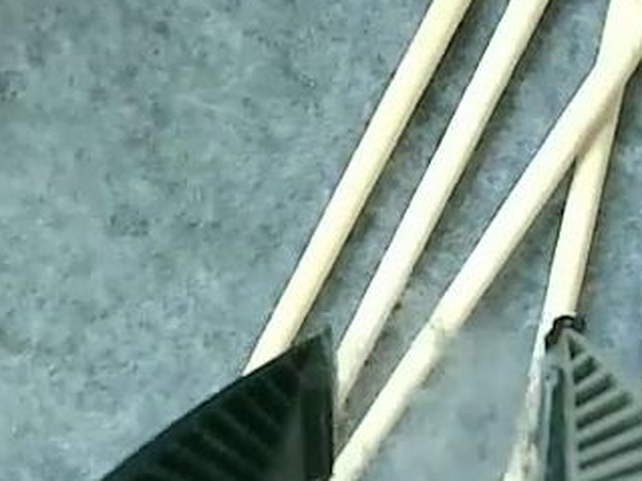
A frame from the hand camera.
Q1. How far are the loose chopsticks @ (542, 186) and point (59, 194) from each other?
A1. Approx. 9.1 cm.

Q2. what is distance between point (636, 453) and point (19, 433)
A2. Approx. 14.0 cm.

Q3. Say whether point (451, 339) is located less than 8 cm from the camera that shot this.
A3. No.

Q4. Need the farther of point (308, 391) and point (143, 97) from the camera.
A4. Point (143, 97).

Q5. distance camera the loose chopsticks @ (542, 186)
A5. Approx. 15.6 cm.

